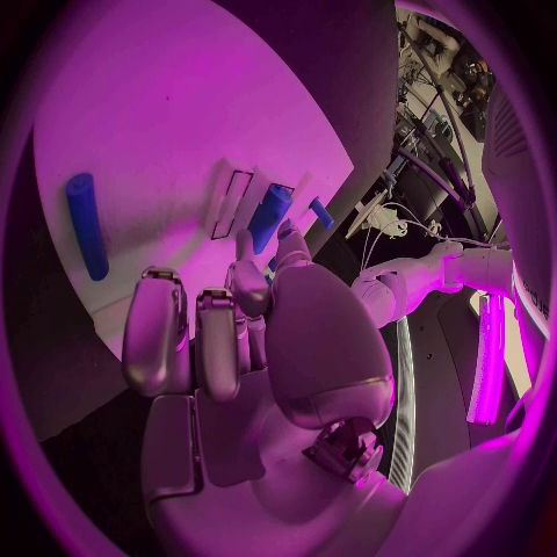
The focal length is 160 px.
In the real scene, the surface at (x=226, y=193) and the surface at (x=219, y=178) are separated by 1 cm, point to point.
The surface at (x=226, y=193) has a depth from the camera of 10 cm.
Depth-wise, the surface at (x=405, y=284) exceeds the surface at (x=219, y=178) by 18 cm.
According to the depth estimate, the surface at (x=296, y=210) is 22 cm from the camera.
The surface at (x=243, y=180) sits 10 cm from the camera.
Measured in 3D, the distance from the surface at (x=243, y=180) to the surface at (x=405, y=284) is 36 cm.
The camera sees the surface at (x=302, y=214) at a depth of 24 cm.
